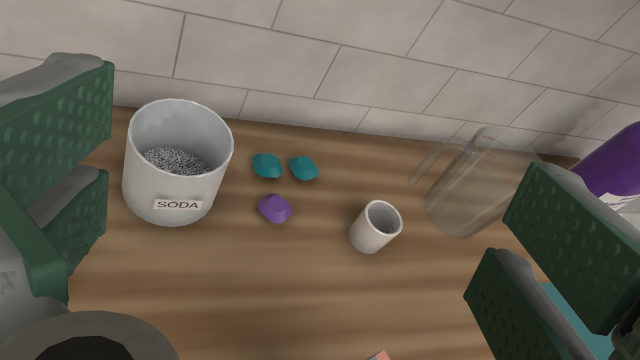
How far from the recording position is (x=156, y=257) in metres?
0.50

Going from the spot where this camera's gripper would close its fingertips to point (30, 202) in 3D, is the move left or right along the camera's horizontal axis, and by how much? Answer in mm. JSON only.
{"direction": "left", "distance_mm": 52}

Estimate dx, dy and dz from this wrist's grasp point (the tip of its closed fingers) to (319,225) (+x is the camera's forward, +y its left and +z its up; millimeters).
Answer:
(483, -1, -57)

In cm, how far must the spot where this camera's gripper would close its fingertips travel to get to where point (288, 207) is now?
46.3

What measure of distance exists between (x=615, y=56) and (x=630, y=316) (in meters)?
0.80

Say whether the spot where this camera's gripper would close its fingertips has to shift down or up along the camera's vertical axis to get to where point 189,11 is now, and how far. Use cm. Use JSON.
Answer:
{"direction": "up", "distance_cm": 19.4}

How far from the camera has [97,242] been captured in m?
0.48

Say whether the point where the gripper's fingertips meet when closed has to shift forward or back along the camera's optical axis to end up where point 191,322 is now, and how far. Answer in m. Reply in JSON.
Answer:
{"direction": "forward", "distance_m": 0.343}

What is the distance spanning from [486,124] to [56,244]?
0.82 meters

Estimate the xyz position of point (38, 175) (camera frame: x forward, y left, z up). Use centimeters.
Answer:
(8.5, 5.3, 0.1)

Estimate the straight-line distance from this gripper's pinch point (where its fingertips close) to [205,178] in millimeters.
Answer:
360

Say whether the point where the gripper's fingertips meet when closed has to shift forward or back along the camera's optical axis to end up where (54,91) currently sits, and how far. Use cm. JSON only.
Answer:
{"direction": "back", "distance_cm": 4.3}

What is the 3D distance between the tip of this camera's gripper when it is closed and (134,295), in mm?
403

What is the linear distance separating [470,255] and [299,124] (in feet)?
1.09

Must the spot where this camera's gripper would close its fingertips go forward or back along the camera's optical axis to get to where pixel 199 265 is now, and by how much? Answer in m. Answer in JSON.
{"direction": "forward", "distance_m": 0.383}

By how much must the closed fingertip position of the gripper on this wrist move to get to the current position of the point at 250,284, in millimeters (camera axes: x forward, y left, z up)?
(394, 79, -117)

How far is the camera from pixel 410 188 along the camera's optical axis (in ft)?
2.38

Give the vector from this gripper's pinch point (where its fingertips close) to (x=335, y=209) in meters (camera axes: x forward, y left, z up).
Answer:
(0.510, -0.024, -0.037)

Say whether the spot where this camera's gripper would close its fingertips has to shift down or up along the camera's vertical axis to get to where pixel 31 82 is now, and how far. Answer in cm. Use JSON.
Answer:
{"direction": "up", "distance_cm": 2.3}

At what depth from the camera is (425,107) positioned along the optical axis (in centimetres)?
74.2
